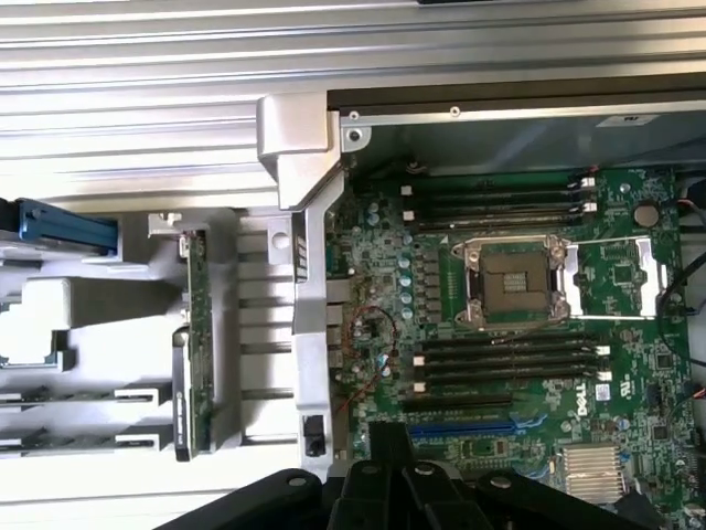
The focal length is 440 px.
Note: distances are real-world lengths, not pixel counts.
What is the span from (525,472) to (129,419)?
0.336 metres

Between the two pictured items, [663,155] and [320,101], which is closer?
[320,101]

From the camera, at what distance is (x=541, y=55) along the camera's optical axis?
38.1 cm

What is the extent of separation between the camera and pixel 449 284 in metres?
0.363

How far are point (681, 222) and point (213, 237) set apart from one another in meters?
0.396

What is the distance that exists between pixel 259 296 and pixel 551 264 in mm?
250

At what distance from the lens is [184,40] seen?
0.393 meters

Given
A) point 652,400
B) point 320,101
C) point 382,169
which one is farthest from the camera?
point 652,400

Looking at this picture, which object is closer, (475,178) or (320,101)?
(320,101)

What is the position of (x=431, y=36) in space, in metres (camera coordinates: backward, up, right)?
(-0.385, 0.209, 0.071)

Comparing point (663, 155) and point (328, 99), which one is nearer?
point (328, 99)

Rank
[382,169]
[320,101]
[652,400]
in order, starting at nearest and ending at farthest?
[320,101] → [382,169] → [652,400]

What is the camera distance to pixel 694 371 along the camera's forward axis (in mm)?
361

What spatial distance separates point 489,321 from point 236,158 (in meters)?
0.262

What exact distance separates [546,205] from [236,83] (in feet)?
0.962

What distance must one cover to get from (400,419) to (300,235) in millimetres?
204

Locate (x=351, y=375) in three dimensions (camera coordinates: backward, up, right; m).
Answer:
(-0.360, -0.088, -0.001)

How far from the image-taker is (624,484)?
353mm

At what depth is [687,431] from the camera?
0.358 metres

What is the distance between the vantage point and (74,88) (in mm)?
393

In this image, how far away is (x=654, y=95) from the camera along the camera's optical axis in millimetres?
218

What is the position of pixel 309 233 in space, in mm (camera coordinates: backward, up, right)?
(-228, 19, -22)

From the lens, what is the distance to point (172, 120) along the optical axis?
0.392 m
